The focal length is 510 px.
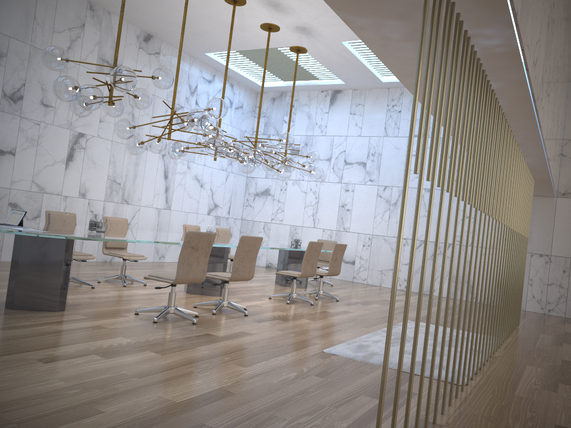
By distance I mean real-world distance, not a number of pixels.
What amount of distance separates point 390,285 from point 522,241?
198 inches

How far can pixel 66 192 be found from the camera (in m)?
9.63

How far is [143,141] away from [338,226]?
7.08 m

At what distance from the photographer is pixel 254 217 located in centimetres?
1454

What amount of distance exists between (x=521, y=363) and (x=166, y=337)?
3.76m

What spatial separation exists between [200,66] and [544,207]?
863cm

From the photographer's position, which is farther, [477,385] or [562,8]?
[562,8]

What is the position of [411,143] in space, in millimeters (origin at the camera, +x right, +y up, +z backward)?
(564, 314, -2271)

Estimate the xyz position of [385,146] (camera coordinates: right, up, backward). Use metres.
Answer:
(2.51, 1.70, -12.80)

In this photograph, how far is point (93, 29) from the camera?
32.2ft

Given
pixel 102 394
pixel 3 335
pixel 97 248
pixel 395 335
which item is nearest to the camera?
pixel 102 394

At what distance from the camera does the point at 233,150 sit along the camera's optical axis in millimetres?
7181

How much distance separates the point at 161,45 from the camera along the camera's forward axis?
1139 cm

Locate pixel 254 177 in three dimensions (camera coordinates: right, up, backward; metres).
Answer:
(-0.91, 1.07, -14.67)

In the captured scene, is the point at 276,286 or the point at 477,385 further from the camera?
the point at 276,286

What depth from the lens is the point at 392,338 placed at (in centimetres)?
589

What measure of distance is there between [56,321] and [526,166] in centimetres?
622

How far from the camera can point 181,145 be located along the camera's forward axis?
298 inches

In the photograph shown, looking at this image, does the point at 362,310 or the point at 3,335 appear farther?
the point at 362,310

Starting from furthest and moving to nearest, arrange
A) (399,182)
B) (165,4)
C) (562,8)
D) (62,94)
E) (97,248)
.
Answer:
(399,182) → (97,248) → (165,4) → (562,8) → (62,94)

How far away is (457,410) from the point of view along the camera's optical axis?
361cm

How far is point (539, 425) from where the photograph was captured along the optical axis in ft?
11.4

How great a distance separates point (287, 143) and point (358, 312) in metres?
2.92
